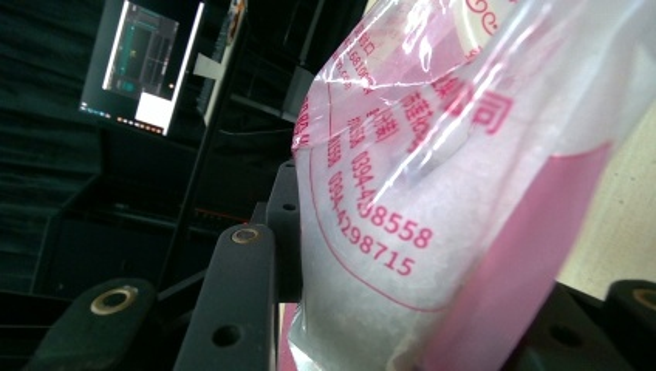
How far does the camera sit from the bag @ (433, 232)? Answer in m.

0.06

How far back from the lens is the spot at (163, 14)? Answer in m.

1.50

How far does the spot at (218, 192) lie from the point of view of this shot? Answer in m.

1.88

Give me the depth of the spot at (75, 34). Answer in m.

1.65

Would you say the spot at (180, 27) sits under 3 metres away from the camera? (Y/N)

Y

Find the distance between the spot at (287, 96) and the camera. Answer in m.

1.69

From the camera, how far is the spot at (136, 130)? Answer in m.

1.58

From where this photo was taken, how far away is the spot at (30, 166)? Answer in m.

1.74

